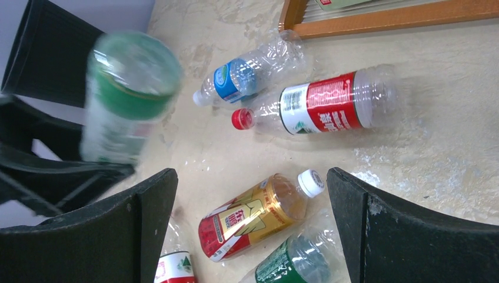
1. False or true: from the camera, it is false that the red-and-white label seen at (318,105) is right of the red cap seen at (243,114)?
false
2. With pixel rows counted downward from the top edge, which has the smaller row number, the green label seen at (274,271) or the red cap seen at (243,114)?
the red cap
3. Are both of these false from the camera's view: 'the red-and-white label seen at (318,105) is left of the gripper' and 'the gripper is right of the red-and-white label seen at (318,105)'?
yes
